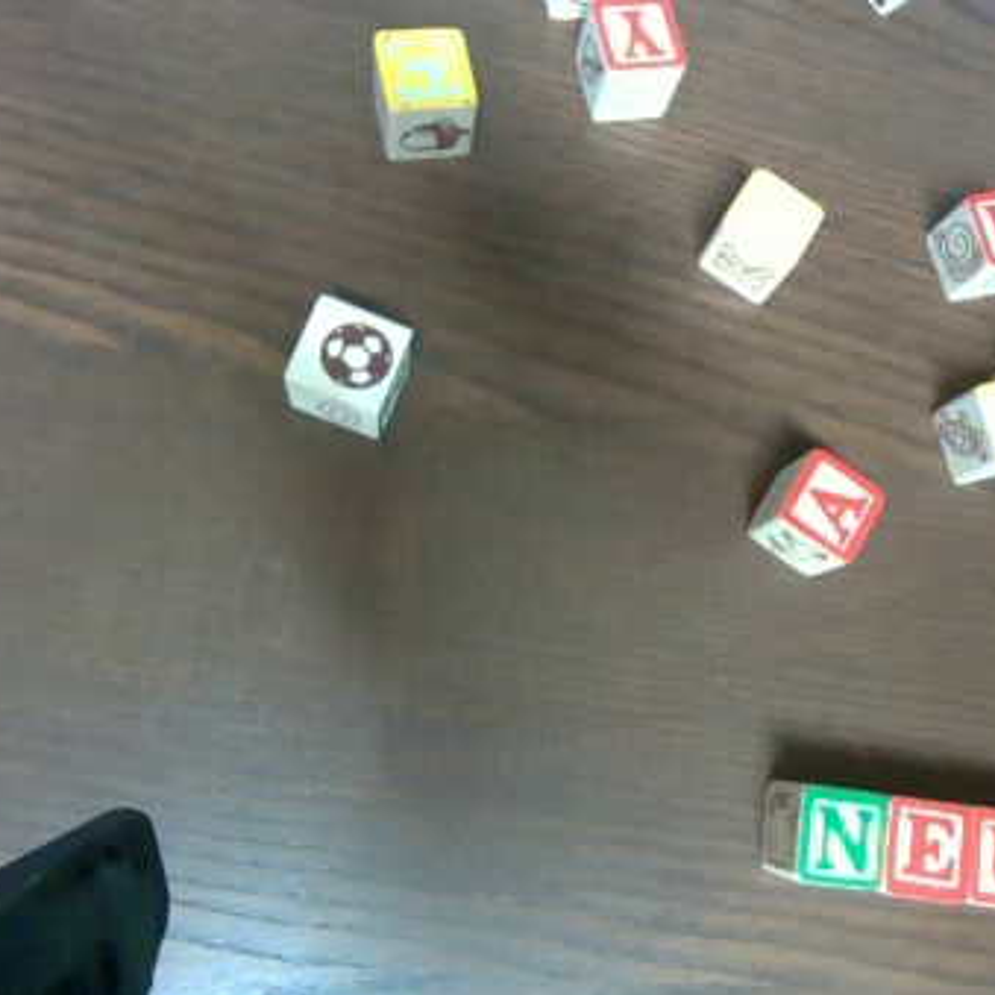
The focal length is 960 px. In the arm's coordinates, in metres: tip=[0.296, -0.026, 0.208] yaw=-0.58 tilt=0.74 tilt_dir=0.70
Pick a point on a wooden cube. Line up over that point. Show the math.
Wooden cube: pixel (424, 68)
Where the gripper would land: (437, 795)
Error right in the image ≈ -0.021 m
Error up in the image ≈ 0.233 m
Image right, in the arm's axes = (cos(yaw), sin(yaw)) = (cos(-0.58), sin(-0.58)) = (0.836, -0.548)
Image up, in the arm's axes = (-sin(yaw), cos(yaw)) = (0.548, 0.836)
Move = error right × image right + error up × image up = -0.021 × (0.836, -0.548) + 0.233 × (0.548, 0.836) = (0.110, 0.206) m
Goal = tip + move = (0.296, -0.026) + (0.110, 0.206) = (0.406, 0.180) m
Distance to move = √(0.110² + 0.206²) = 0.234 m
Lined up to begin with (within 0.02 m)? 0.234 ≥ 0.02, so no
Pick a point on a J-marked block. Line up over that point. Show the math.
J-marked block: pixel (347, 371)
Where the gripper would land: (437, 795)
Error right in the image ≈ -0.036 m
Error up in the image ≈ 0.125 m
Image right, in the arm's axes = (cos(yaw), sin(yaw)) = (cos(-0.58), sin(-0.58)) = (0.836, -0.548)
Image up, in the arm's axes = (-sin(yaw), cos(yaw)) = (0.548, 0.836)
Move = error right × image right + error up × image up = -0.036 × (0.836, -0.548) + 0.125 × (0.548, 0.836) = (0.038, 0.124) m
Goal = tip + move = (0.296, -0.026) + (0.038, 0.124) = (0.334, 0.098) m
Distance to move = √(0.038² + 0.124²) = 0.130 m
Lined up to begin with (within 0.02 m)? 0.130 ≥ 0.02, so no
